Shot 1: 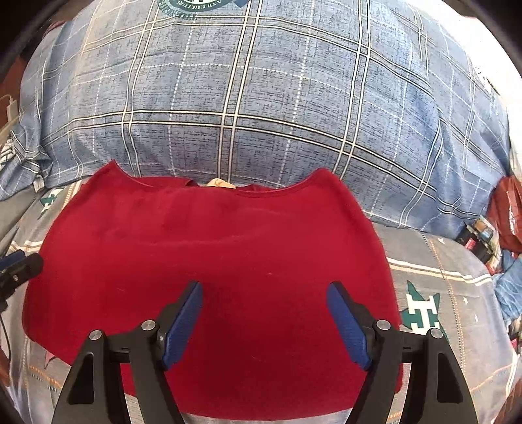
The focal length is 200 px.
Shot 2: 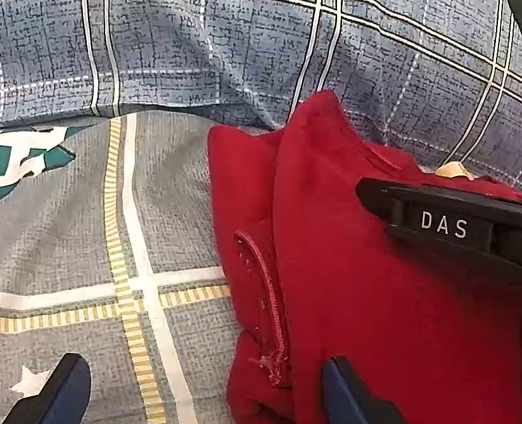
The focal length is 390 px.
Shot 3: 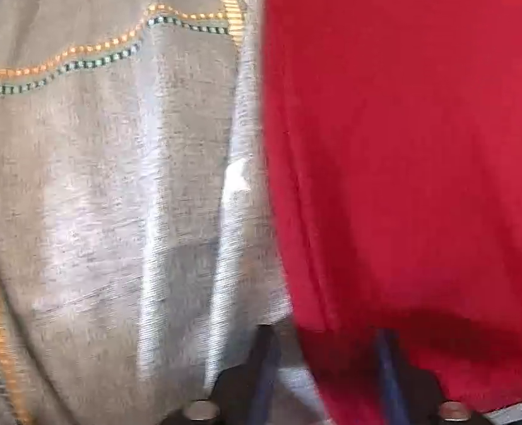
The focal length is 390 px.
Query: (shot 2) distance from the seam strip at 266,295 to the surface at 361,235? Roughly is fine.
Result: The distance is about 2 inches.
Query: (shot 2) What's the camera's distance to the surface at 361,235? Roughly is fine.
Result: Depth: 6 inches.
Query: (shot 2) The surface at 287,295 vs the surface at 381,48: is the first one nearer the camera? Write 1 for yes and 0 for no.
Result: 1
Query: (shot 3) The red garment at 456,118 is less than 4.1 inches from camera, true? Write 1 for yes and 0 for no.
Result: 0
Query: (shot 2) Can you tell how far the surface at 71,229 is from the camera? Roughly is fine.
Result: Maybe 6 inches.
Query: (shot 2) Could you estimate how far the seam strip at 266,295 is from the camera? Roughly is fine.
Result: About 5 inches.
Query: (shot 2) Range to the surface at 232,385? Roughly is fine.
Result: It's 5 inches away.
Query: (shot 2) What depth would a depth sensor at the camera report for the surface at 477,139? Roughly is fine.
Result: About 11 inches.
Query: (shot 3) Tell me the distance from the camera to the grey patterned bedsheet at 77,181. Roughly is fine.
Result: Roughly 5 inches from the viewpoint.
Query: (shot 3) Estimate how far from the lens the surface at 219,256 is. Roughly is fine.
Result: Approximately 5 inches.
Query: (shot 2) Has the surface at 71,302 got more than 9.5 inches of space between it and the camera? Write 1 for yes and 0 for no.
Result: 0
